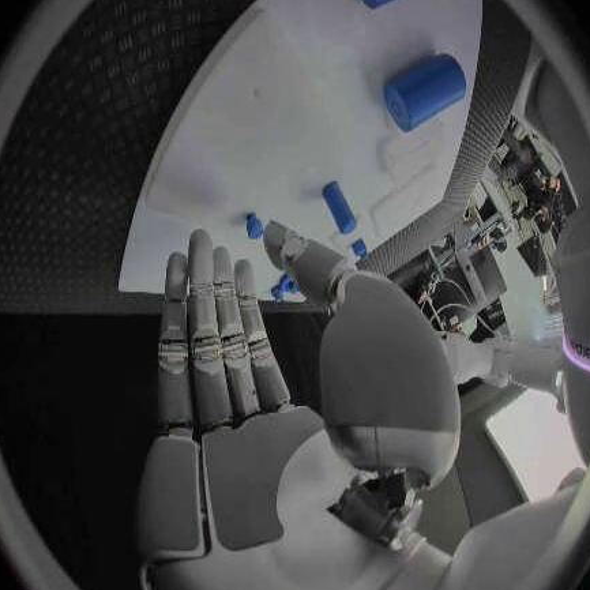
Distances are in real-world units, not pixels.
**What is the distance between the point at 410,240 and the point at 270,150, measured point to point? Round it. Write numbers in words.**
forty-seven centimetres

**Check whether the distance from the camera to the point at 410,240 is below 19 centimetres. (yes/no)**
no

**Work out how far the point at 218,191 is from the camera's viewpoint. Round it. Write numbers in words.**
twelve centimetres

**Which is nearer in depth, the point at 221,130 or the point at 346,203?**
the point at 221,130

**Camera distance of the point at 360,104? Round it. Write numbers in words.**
ten centimetres

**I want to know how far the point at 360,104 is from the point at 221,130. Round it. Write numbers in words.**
ten centimetres

